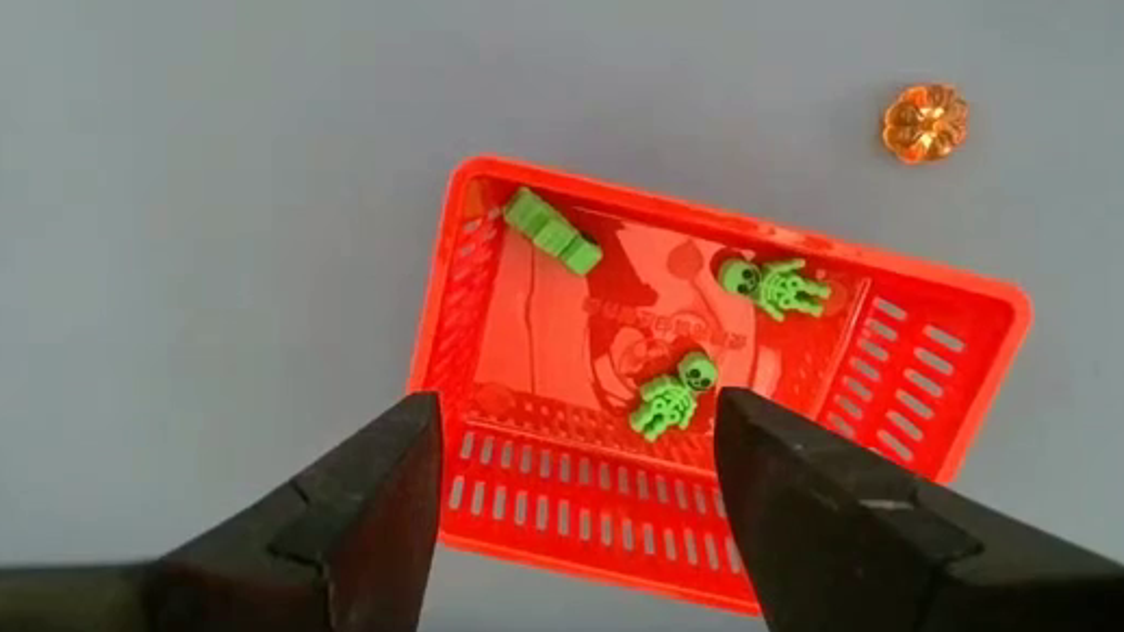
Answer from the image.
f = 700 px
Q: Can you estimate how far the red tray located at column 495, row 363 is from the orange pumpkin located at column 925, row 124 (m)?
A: 0.153
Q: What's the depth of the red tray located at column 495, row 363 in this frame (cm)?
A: 24.4
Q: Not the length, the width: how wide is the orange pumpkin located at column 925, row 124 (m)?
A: 0.024
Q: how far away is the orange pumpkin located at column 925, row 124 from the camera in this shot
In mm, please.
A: 208
